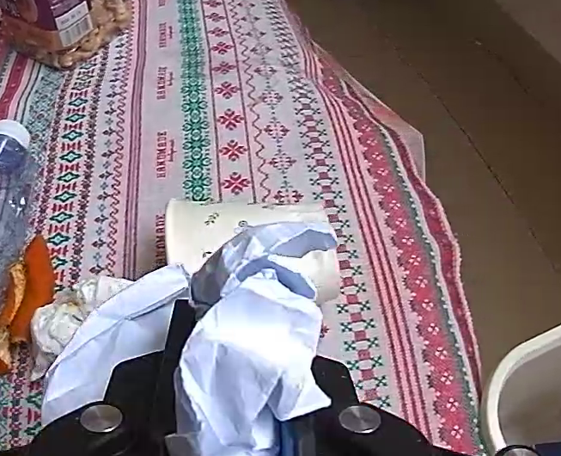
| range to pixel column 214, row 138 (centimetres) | 36.9 |
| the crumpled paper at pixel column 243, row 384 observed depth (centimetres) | 8.3 |
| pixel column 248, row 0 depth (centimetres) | 49.1 |
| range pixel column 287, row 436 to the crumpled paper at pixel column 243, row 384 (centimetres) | 1.1 |
